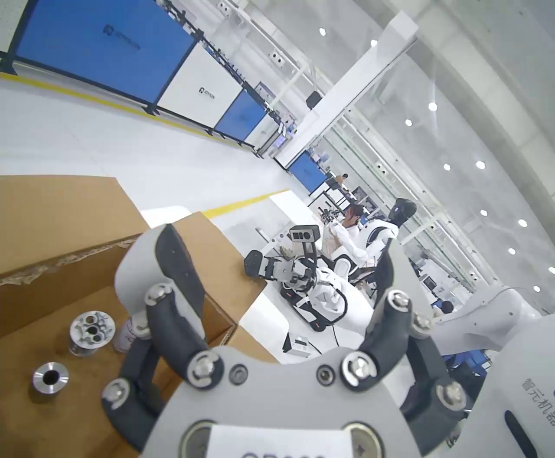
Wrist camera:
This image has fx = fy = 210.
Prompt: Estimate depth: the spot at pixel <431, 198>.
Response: 239.6 in from the camera.

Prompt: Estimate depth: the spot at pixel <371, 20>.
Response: 178.8 in from the camera.

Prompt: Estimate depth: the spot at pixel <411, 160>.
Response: 233.0 in from the camera.

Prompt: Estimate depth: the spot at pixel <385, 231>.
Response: 69.7 in from the camera.

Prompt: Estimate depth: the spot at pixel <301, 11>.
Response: 191.6 in from the camera.

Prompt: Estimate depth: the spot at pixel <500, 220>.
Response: 212.8 in from the camera.

